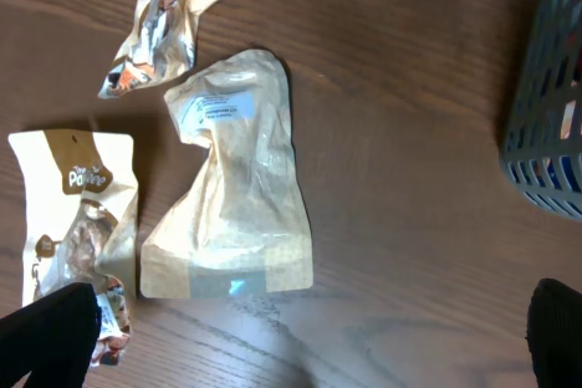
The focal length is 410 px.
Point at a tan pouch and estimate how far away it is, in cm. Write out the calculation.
Location: (226, 246)
Endpoints: (210, 68), (228, 295)
Size in pixels = √((228 − 210)² + (295 − 68)²) = 228 px
Real size ≈ 20.5 cm
Distance = focal length × real size ÷ size in pixels = 410 × 20.5 ÷ 228 = 36.9 cm
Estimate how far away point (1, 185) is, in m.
0.41
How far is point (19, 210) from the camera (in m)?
0.41
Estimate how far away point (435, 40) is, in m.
0.38
